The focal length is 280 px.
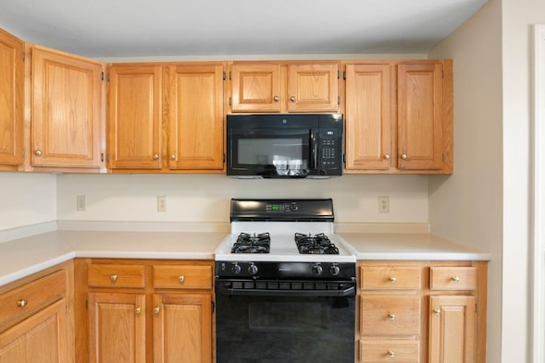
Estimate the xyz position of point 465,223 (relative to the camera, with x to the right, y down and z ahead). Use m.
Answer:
(1.20, 0.27, 1.76)

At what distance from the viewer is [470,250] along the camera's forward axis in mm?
1640

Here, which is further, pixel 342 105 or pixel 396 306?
pixel 342 105

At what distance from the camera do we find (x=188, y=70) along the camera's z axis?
1.87 m

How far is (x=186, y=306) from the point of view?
159cm

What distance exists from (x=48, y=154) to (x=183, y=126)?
822 millimetres

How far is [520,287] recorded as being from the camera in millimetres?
1480

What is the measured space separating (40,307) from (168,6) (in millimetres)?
1738

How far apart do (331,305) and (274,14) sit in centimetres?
172

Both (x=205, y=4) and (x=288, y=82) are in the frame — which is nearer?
(x=205, y=4)

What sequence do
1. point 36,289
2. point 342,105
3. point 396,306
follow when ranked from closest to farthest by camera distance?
point 36,289
point 396,306
point 342,105

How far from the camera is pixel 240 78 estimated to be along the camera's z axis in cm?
187

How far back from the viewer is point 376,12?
1.64 meters

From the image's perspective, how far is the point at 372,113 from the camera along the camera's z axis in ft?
6.19

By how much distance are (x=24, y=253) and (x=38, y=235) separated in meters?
0.58

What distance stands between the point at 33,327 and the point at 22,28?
71.8 inches

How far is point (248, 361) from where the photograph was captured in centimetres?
156

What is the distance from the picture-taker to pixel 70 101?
1.73 m

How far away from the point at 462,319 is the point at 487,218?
58 cm

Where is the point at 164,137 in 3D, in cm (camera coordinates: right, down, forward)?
(-75, -31, 188)

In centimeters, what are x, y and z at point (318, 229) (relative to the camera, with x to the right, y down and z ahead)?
(35, 36, 211)

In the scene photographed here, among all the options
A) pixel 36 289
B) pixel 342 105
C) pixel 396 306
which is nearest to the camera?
pixel 36 289

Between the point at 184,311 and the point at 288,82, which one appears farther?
the point at 288,82
